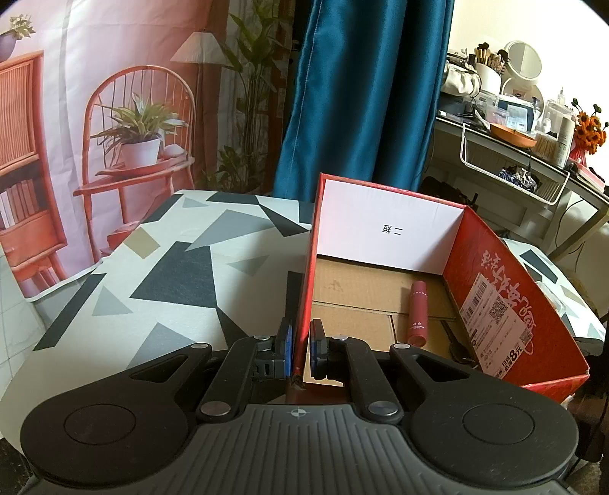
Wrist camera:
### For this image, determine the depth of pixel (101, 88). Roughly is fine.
roughly 56 centimeters

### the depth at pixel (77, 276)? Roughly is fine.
roughly 73 centimeters

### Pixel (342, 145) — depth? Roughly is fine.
roughly 56 centimeters

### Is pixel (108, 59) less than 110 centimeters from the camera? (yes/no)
yes

